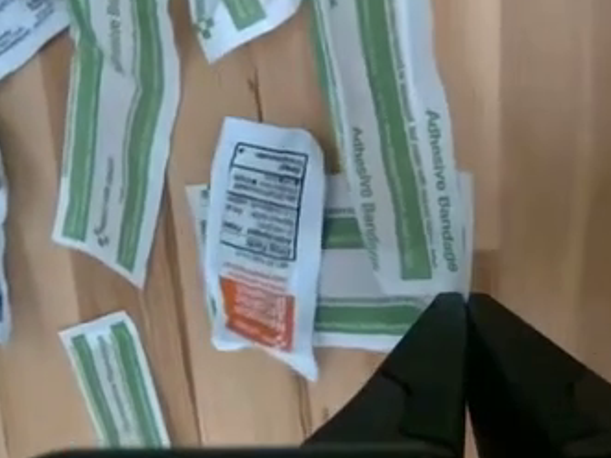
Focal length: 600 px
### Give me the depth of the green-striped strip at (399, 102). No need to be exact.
roughly 0.12 meters

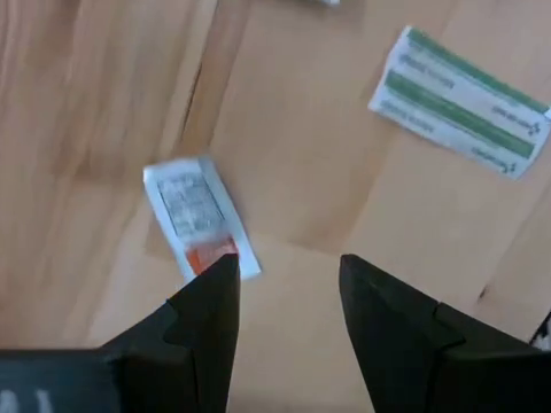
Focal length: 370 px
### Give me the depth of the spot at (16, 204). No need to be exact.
roughly 0.14 meters

